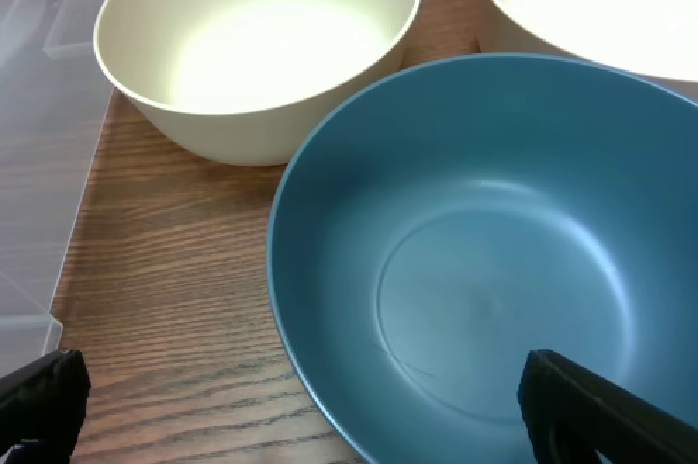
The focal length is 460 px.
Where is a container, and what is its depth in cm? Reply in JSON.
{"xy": [242, 41], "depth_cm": 29.6}
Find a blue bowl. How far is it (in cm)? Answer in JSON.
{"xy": [512, 217], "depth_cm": 21.3}
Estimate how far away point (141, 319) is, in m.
0.208
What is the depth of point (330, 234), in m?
0.195
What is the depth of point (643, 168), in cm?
17.5
